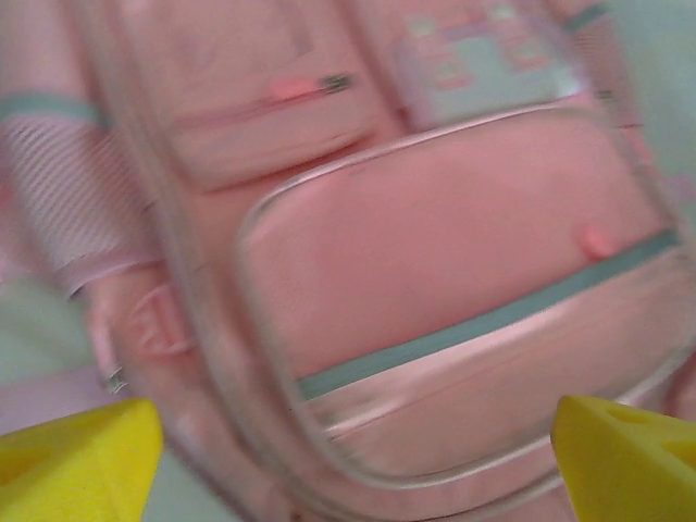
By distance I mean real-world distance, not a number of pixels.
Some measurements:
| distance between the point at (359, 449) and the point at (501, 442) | 0.065 meters |
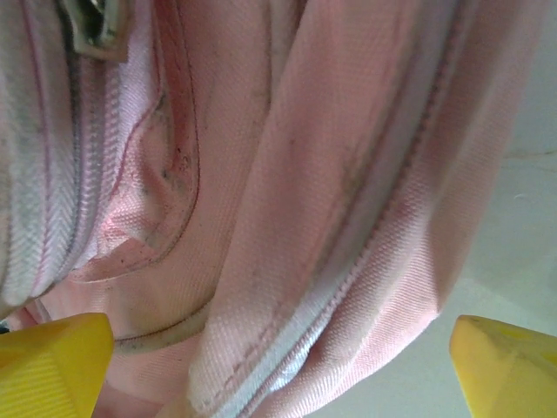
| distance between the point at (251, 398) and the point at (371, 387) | 0.086 meters |
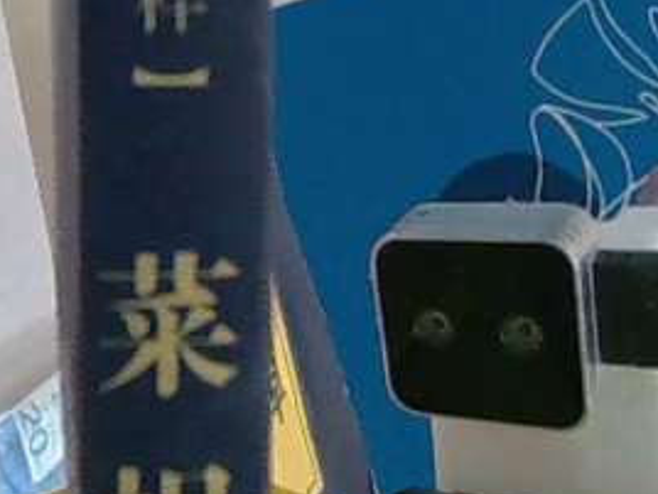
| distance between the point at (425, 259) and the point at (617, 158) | 0.515 meters |
